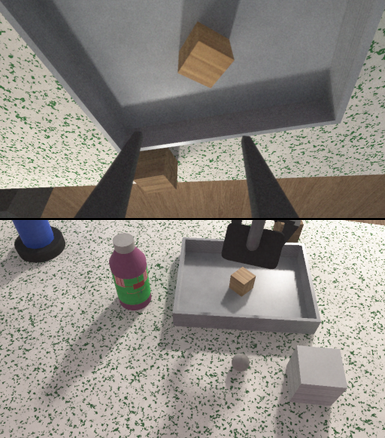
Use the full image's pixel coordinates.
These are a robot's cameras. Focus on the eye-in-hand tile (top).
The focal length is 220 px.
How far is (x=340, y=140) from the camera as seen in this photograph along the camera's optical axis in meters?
0.29

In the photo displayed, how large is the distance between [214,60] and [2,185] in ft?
1.45

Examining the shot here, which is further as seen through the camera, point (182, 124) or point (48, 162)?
point (48, 162)

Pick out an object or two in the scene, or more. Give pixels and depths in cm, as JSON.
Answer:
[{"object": "tray", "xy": [148, 29], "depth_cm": 17.5}, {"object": "cube", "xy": [205, 55], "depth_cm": 15.8}]

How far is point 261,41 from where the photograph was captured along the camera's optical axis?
7.27 inches

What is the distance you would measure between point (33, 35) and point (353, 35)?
0.735 ft

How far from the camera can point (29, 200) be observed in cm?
179.9

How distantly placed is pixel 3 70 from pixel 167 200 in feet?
8.42

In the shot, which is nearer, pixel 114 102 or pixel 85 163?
pixel 114 102

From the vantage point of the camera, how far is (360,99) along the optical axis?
237mm

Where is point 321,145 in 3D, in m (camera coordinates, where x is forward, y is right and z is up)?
(0.295, 0.169, -0.048)

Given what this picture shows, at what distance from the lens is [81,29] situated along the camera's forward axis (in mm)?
174

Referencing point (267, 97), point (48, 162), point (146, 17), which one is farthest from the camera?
point (48, 162)

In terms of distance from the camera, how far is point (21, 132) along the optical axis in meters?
0.27

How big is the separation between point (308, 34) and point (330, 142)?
172 millimetres

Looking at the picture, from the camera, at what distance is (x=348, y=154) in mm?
310

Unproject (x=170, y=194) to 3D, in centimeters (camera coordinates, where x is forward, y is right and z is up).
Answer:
(241.9, -24.3, -94.8)

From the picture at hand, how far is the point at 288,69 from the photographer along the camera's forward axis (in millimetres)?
205
